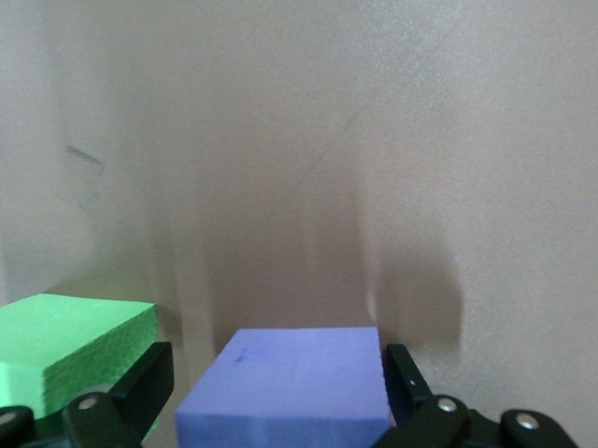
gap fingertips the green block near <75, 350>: 8.2 centimetres
